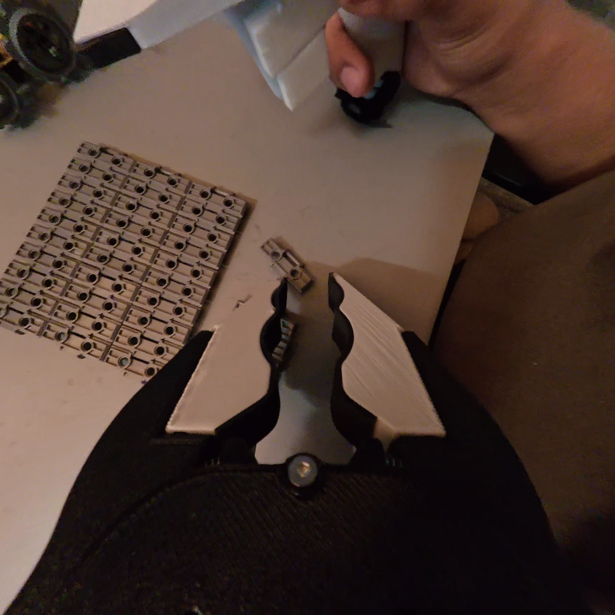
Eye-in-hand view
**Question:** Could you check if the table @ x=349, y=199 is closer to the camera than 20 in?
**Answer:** yes

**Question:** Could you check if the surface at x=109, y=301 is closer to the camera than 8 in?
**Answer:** yes

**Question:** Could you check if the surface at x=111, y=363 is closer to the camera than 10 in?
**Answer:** yes

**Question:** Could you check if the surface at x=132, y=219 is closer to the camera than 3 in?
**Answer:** no

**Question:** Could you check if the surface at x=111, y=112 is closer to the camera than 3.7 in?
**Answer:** no

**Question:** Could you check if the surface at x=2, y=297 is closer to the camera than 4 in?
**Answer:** no

